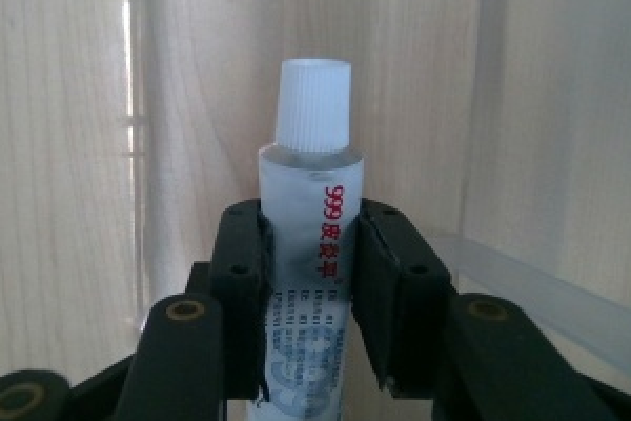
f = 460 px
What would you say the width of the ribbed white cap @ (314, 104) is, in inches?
About 0.6 inches
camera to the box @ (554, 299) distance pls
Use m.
About 0.145 metres
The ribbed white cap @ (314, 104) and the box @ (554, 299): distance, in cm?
About 11.2 centimetres
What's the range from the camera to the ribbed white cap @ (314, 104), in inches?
About 3.5 inches
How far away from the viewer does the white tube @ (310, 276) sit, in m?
About 0.093 metres
